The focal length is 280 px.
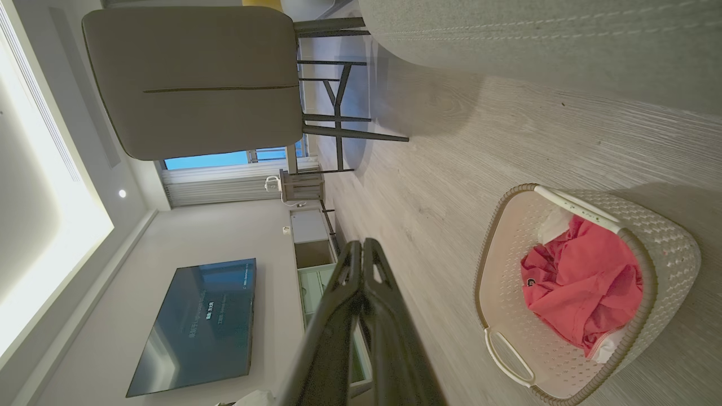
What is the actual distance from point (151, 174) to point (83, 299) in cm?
153.4

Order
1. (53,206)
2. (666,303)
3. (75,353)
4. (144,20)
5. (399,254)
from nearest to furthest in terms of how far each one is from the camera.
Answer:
(666,303) → (144,20) → (399,254) → (75,353) → (53,206)

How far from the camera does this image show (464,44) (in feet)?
0.787

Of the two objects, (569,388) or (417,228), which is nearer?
(569,388)

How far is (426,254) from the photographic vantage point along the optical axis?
3.462ft

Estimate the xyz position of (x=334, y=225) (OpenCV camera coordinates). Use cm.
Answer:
(-28.5, 29.0, 317.0)

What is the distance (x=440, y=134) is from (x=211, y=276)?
2.401m

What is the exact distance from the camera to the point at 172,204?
140.55 inches

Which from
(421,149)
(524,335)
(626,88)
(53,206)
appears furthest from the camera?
(53,206)

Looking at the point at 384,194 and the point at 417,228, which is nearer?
the point at 417,228

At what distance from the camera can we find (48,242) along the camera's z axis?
2.247 metres

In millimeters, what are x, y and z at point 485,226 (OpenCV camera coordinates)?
(319, 66, 706)

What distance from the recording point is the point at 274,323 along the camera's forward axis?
6.999 feet

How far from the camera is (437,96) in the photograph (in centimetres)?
86.1

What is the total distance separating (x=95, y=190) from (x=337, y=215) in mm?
2379

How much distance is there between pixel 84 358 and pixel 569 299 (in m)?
2.886

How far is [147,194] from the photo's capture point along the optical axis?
11.296 ft

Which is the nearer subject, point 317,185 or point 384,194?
point 384,194

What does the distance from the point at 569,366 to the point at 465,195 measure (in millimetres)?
449

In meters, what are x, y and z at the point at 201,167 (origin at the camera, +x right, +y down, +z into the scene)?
(-2.032, -0.425, 3.547)

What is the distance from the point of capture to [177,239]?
9.965ft

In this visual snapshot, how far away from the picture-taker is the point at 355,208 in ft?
6.867

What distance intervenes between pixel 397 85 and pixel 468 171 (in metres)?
0.569
